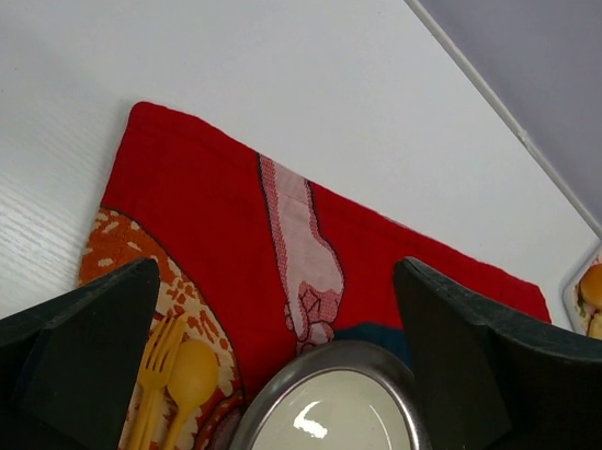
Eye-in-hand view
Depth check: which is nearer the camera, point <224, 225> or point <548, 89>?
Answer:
point <224, 225>
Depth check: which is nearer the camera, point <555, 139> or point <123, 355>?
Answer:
point <123, 355>
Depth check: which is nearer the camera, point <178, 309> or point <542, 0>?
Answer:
point <178, 309>
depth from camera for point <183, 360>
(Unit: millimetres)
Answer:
about 295 millimeters
